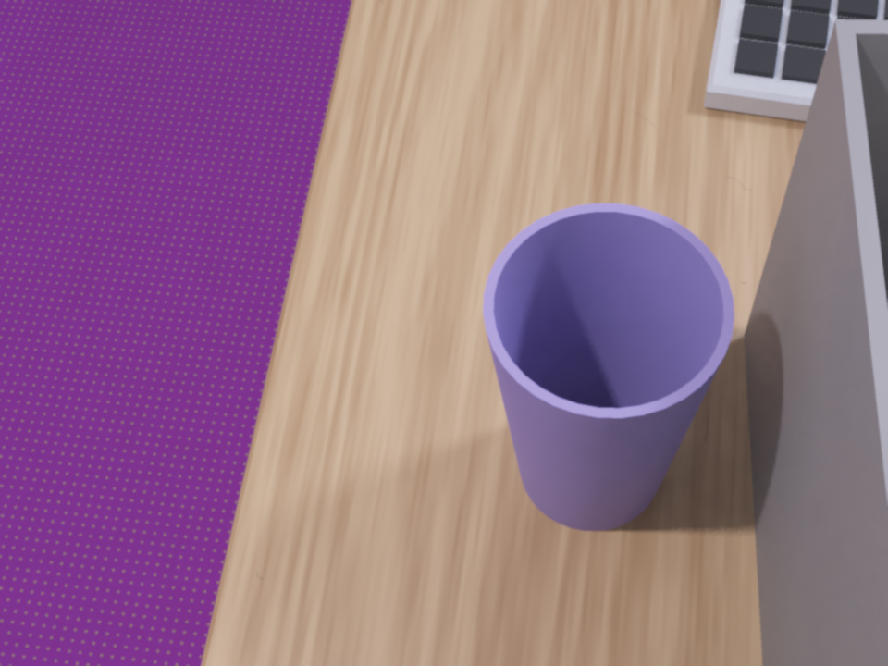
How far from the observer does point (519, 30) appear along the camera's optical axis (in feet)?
1.95

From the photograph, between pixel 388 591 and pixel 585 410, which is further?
pixel 388 591

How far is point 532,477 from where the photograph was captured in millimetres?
456

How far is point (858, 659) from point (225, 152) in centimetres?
127.4

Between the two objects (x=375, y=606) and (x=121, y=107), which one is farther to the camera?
(x=121, y=107)

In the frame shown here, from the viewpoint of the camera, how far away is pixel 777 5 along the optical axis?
0.57 meters

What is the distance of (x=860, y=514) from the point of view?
0.32 m

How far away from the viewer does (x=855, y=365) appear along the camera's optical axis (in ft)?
1.09

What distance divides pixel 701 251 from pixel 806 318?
0.04 m

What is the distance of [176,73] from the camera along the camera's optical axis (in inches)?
62.10

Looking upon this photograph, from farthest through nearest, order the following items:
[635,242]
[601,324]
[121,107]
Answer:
[121,107], [601,324], [635,242]

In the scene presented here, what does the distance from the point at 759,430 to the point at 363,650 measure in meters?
0.15

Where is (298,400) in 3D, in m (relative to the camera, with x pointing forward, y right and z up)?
(0.509, -0.054, -0.025)

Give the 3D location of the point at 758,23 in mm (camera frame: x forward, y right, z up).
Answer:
(567, 129, 127)

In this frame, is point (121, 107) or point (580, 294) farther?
point (121, 107)

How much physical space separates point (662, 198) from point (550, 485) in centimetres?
15.3

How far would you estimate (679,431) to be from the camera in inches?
16.20

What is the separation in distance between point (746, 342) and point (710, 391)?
2.3 centimetres

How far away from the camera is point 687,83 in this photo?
575mm

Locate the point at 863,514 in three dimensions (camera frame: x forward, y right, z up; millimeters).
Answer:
(320, 97, -42)

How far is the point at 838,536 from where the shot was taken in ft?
1.13

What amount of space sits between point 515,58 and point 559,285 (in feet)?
0.59

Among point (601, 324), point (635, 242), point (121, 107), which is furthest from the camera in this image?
point (121, 107)
